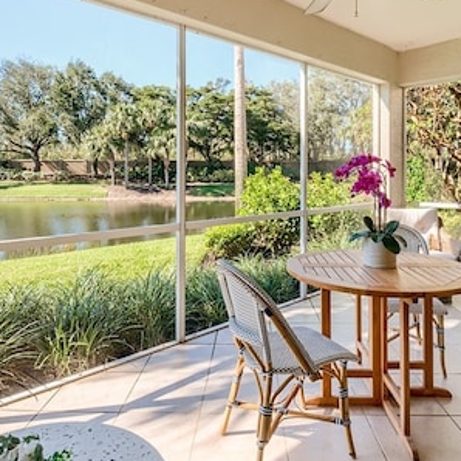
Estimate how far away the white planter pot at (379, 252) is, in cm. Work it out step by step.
Opposite edges: (361, 255), (397, 255)
Physical span ≈ 20.4 cm
Span in the image = 397 - 361 = 36 px
Focal length ≈ 430 px
Distance = focal length · physical span / span in the image = 430 · 20.4 / 36 = 243.7 cm
